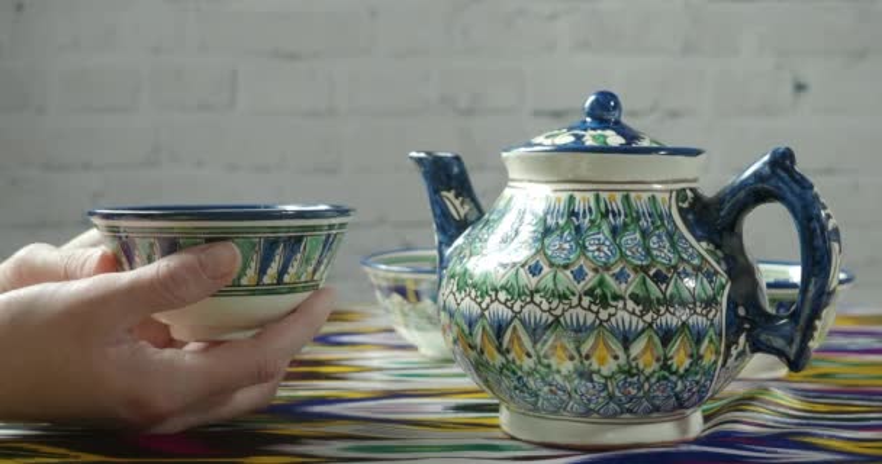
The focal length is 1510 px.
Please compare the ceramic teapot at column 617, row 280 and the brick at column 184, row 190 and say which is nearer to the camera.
the ceramic teapot
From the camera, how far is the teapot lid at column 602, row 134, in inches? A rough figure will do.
27 inches
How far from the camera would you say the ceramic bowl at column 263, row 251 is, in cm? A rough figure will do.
68 centimeters
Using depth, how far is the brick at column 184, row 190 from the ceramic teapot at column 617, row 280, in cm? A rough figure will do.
90 centimeters
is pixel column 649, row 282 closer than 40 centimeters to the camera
no
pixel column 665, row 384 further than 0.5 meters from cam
yes
